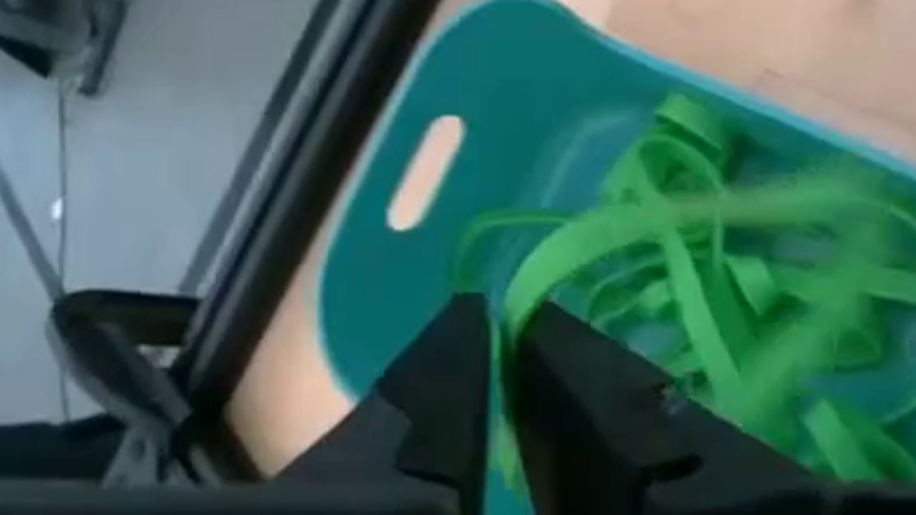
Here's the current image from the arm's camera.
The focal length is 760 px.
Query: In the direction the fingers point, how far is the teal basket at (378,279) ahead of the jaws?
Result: 8.4 centimeters
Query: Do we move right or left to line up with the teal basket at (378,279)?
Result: left
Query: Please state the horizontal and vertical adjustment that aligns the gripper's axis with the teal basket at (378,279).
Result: 2.3 centimeters left, 3.1 centimeters down
